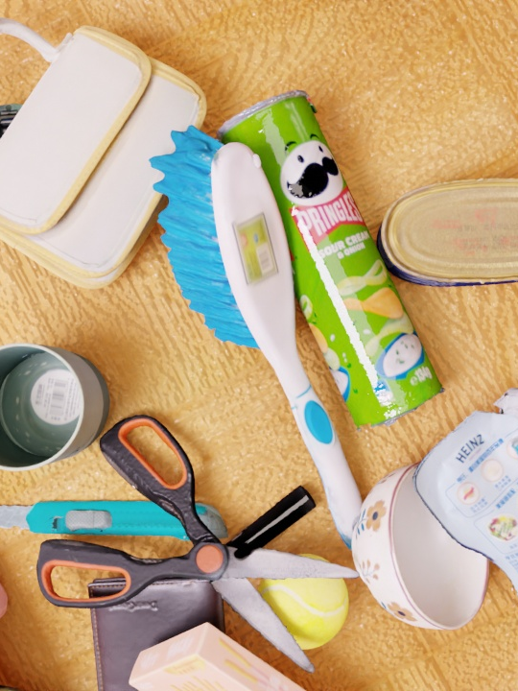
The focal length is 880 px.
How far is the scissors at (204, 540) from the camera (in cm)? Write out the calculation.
Edges: (104, 437), (355, 577)
Actual size parallel to the image plane ≈ 20.0 cm
Size in the image = √((355 − 104)² + (577 − 437)²) = 287 px
Distance from the camera = focal length × actual size ÷ size in the image = 880 × 20.0 ÷ 287 = 61.3 cm
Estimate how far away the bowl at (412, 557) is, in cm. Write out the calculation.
Edges: (367, 494), (465, 625)
Actual size parallel to the image plane ≈ 11.4 cm
Size in the image = √((465 − 367)² + (625 − 494)²) = 164 px
Distance from the camera = focal length × actual size ÷ size in the image = 880 × 11.4 ÷ 164 = 61.2 cm
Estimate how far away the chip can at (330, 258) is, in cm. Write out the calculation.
Edges: (257, 103), (403, 415)
Actual size parallel to the image plane ≈ 24.4 cm
Size in the image = √((403 − 257)² + (415 − 103)²) = 344 px
Distance from the camera = focal length × actual size ÷ size in the image = 880 × 24.4 ÷ 344 = 62.4 cm
